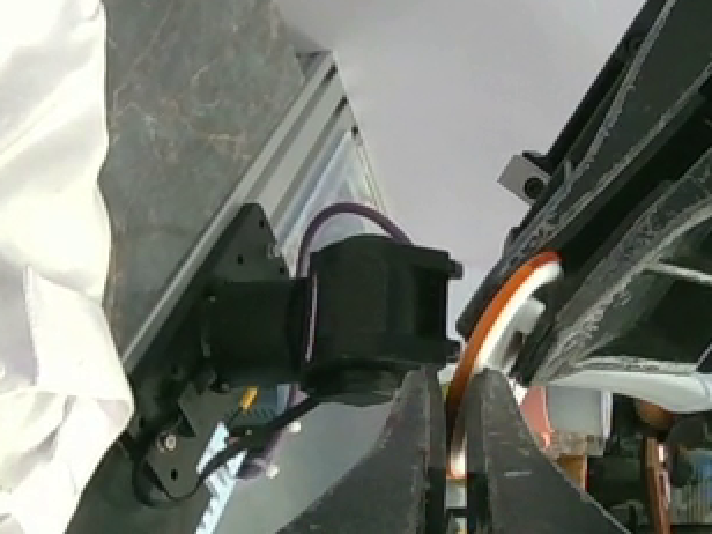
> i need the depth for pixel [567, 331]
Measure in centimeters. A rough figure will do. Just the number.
16
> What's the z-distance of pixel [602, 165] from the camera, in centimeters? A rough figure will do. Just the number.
18
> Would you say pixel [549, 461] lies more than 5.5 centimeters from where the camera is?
Yes.
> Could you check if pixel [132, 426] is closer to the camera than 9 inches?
No.
